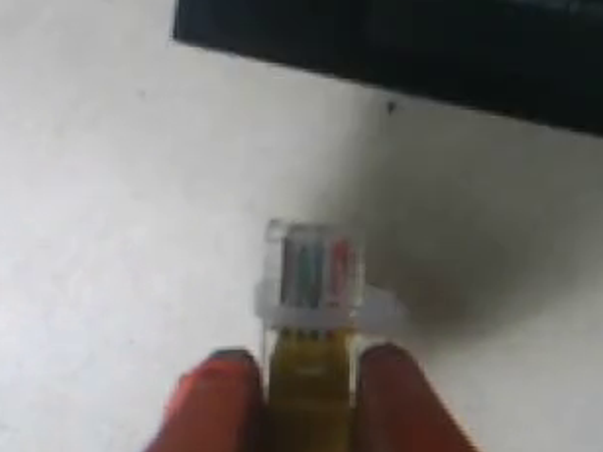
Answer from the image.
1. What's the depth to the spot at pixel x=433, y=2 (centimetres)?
9.5cm
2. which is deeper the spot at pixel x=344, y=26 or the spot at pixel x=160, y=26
the spot at pixel x=160, y=26
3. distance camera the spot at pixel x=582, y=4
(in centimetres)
9.4cm
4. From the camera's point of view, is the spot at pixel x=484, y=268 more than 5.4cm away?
yep
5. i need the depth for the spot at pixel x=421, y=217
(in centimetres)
13.1cm
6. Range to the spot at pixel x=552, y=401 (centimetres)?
14.1cm
